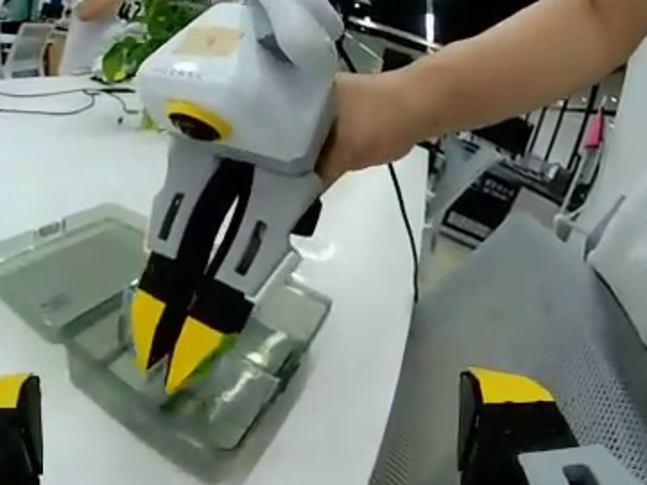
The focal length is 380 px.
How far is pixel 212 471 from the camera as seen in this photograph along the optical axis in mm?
180

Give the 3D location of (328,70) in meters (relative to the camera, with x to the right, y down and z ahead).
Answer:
(0.004, -0.065, 0.134)

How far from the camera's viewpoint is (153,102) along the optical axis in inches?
5.09

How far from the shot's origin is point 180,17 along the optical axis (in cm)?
58.2

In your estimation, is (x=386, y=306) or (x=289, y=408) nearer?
(x=289, y=408)

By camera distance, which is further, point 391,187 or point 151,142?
point 391,187

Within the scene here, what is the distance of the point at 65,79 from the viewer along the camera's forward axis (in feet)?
2.95

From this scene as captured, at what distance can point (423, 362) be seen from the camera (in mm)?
330

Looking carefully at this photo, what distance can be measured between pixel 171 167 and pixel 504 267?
0.993ft

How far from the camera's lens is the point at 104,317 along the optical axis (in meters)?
0.20

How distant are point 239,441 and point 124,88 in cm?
113.0

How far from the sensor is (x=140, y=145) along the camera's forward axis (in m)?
0.58

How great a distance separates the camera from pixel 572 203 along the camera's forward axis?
2.57 m

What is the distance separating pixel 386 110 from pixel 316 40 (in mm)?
82

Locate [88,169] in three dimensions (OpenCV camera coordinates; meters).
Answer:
(-0.320, -0.099, 0.442)

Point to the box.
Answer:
(266, 378)

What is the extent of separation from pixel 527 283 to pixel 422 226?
40.6 cm

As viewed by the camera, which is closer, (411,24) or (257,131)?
(257,131)
